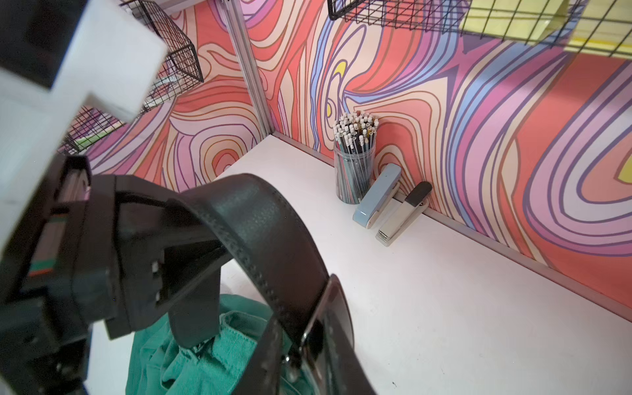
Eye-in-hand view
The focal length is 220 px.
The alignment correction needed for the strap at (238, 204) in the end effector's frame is 2.9 cm left and 4.3 cm up.
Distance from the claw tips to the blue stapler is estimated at 43.7 cm.
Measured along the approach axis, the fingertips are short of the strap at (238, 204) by 1.9 cm.
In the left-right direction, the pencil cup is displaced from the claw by 9.3 cm right.
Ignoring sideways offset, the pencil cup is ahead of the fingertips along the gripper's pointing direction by 37.4 cm.
